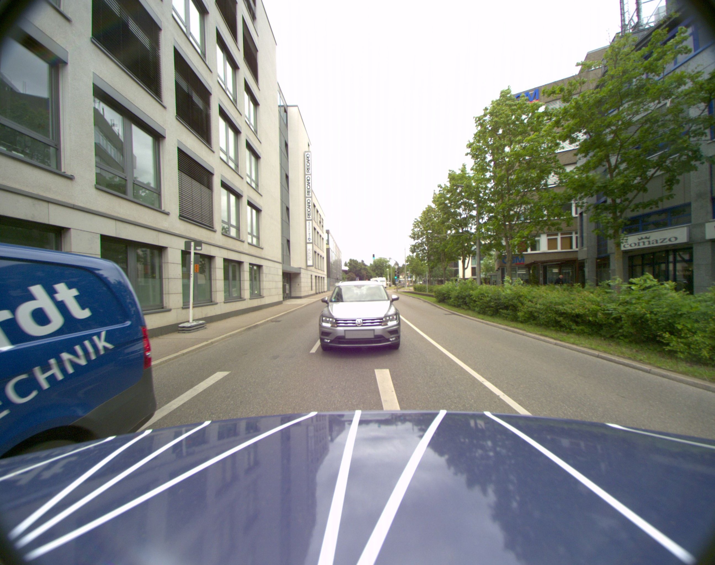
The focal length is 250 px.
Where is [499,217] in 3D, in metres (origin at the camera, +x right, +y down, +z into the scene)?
(11.78, -5.69, 21.01)

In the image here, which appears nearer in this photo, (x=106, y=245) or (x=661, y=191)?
(x=106, y=245)

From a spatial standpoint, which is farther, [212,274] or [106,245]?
[212,274]

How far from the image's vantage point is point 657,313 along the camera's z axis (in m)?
4.77

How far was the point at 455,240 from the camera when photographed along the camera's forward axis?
2569 cm

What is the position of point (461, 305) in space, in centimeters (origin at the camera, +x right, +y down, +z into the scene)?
(560, 112, 1367)

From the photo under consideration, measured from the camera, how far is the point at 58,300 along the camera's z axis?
67.5 inches

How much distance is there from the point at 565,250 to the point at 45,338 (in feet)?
108

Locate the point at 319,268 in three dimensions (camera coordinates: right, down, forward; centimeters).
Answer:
(-598, -256, 3793)

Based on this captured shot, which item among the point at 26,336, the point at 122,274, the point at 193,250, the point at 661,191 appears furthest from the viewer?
the point at 661,191

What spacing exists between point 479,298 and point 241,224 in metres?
12.5

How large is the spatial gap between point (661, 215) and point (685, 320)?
1360 cm

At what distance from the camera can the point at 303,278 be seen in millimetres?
27180

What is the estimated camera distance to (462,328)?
30.7 ft

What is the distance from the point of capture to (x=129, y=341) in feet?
6.91

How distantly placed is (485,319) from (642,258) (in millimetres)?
15566

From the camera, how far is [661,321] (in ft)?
15.0

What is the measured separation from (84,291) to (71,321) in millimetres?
274

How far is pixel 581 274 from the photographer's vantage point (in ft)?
81.9

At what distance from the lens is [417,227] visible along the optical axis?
1613 inches

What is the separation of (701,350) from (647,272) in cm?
2133

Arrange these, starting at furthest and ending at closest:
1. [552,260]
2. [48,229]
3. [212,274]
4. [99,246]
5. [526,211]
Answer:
[552,260], [526,211], [212,274], [99,246], [48,229]

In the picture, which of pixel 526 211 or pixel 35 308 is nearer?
pixel 35 308
